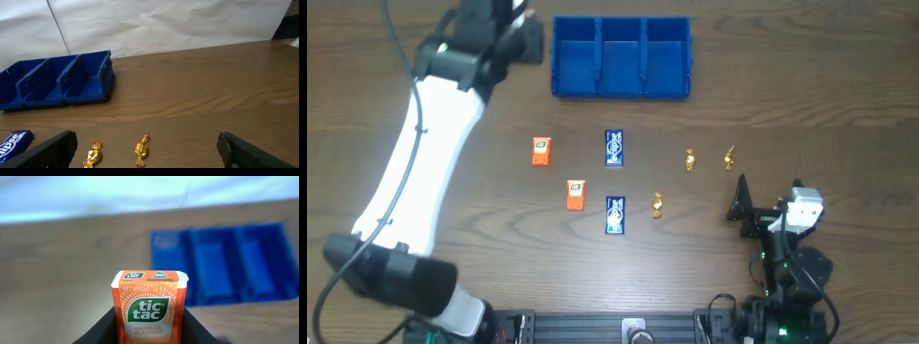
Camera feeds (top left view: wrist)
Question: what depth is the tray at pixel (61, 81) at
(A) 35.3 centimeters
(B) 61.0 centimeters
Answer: A

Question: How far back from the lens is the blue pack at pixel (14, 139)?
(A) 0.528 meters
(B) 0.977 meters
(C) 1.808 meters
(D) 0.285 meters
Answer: D

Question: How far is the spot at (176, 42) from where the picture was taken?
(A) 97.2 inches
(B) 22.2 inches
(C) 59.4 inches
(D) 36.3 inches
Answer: B

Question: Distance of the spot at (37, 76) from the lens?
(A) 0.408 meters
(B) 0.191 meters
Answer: A

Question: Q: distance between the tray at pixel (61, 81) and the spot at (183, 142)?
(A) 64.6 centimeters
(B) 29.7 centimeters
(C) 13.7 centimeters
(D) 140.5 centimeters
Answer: B

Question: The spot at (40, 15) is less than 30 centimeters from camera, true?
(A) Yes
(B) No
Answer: B

